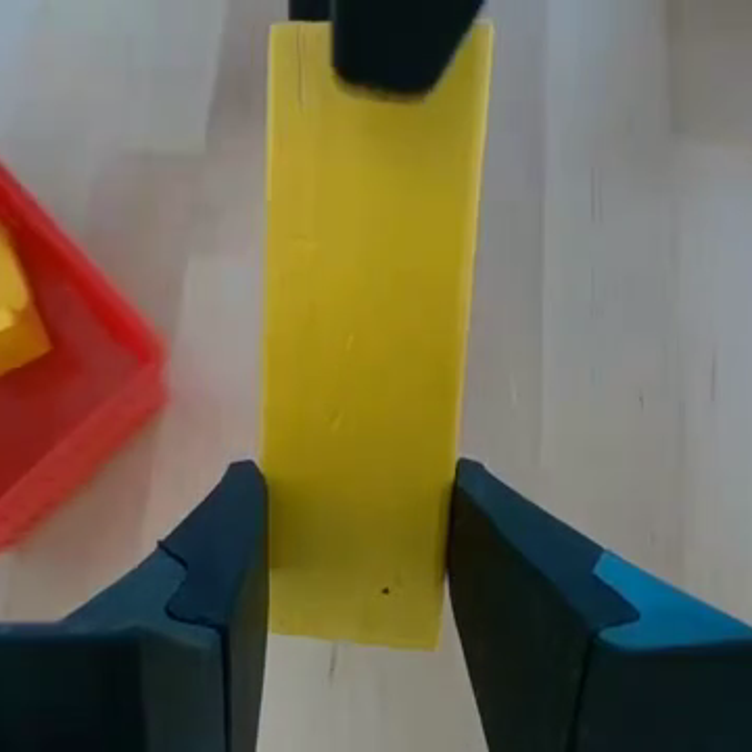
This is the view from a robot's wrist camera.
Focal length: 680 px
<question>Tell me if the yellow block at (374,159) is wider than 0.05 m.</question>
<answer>Nope.</answer>
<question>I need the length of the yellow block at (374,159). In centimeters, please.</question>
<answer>It comes to about 7.8 cm.</answer>
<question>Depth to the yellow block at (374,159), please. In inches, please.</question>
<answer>That's 3.6 in.</answer>
